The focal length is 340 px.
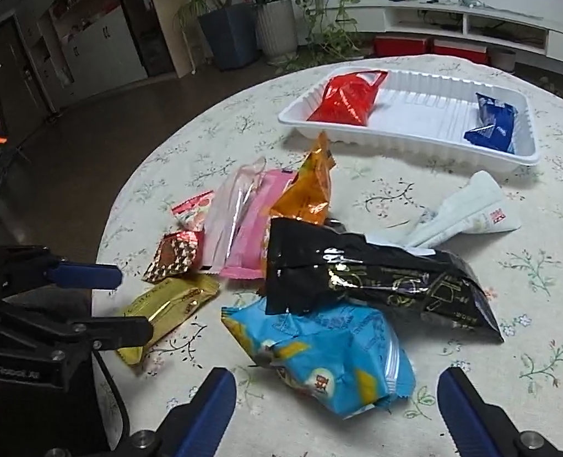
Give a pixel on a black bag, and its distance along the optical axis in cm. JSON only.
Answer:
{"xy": [378, 277], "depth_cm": 16.2}

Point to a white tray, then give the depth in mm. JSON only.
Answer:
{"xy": [421, 144], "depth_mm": 287}

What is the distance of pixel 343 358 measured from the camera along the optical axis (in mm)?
128

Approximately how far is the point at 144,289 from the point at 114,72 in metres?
3.89

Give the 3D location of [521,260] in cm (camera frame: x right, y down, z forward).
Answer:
(16.7, 1.7, 19.2)

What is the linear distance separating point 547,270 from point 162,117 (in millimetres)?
2348

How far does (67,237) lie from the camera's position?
1.50 meters

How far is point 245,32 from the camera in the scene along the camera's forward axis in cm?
224.6

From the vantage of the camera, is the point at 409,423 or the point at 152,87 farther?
the point at 152,87

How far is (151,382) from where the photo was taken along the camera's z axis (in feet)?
0.64

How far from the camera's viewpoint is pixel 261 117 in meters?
0.43

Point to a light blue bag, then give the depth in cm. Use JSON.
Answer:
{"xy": [327, 348], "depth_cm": 13.3}

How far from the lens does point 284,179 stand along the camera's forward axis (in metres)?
0.27

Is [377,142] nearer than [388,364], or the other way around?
[388,364]

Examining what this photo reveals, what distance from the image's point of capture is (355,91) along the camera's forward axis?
36.5cm

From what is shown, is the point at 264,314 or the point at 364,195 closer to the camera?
the point at 264,314

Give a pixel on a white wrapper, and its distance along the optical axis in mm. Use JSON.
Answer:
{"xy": [465, 216], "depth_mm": 208}

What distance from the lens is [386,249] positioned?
169mm

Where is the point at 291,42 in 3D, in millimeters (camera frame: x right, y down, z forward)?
(18, -1363, 2187)

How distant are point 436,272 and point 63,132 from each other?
3926mm

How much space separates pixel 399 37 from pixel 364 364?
226.3cm
